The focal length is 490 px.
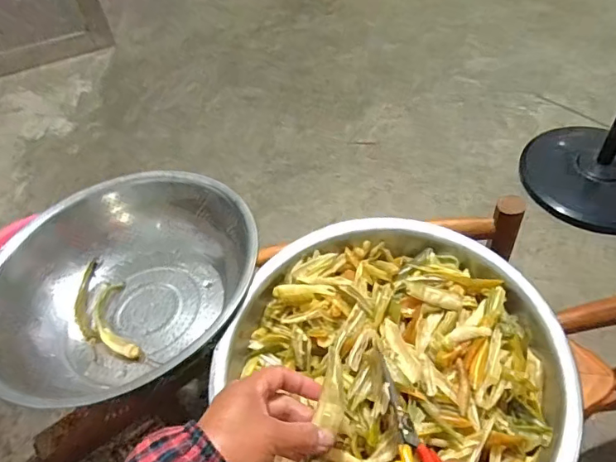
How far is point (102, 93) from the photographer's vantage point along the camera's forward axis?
5.770ft

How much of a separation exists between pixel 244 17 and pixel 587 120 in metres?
1.425

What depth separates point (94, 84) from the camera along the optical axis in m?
1.810

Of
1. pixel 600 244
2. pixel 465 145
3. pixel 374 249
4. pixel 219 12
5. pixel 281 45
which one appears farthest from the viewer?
pixel 219 12

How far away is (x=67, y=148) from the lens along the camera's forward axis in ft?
5.052

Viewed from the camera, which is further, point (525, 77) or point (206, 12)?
point (206, 12)

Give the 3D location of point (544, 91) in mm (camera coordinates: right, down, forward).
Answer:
(764, -450, 1540)

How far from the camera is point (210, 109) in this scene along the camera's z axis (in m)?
1.630

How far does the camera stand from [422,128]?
4.845ft

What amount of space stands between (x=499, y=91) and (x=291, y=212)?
2.717 feet

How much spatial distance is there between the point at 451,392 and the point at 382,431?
0.250 ft

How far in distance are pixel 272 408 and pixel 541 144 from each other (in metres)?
1.237

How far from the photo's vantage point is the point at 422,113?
5.023 ft

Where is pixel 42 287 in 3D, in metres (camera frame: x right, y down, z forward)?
(-0.353, 0.076, 0.670)

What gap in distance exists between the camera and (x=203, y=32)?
202.5 cm

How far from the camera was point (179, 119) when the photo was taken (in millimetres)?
1614

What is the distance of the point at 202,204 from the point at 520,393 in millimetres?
471

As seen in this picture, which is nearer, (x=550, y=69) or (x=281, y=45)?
(x=550, y=69)

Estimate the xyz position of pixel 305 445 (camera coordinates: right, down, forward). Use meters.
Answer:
(-0.001, 0.162, 0.369)

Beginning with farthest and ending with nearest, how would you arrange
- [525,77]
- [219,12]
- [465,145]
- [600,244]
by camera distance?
[219,12] → [525,77] → [465,145] → [600,244]

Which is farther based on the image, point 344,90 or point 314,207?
point 344,90

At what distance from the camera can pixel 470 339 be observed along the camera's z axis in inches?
18.95

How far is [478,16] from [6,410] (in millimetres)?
1986
